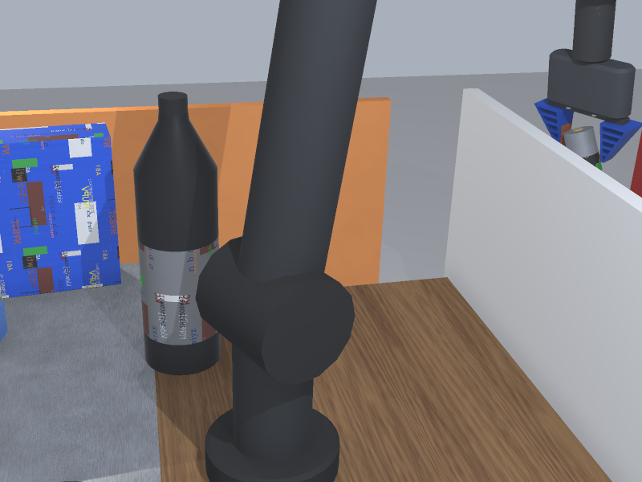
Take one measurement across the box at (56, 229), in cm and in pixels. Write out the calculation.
Physical span ≈ 21.5 cm
Edges: (49, 126), (61, 291)
Span in pixels = √((61 - 49)² + (291 - 126)²) = 165 px
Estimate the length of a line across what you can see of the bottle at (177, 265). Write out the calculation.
Physical span ≈ 31.6 cm
Edges: (173, 91), (180, 374)
Span in pixels = √((180 - 173)² + (374 - 91)²) = 283 px
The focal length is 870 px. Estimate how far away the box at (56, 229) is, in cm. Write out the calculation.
Depth = focal length × physical span / span in pixels = 870 × 21.5 / 165 = 113.4 cm
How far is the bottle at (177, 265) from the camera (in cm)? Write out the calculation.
Depth = focal length × physical span / span in pixels = 870 × 31.6 / 283 = 97.1 cm
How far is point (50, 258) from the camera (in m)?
1.12
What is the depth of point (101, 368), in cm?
98.7
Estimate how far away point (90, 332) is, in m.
1.06
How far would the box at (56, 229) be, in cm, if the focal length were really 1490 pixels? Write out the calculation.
Depth = focal length × physical span / span in pixels = 1490 × 21.5 / 165 = 194.2 cm
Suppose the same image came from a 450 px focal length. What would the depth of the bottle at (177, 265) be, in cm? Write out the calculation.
Depth = focal length × physical span / span in pixels = 450 × 31.6 / 283 = 50.2 cm
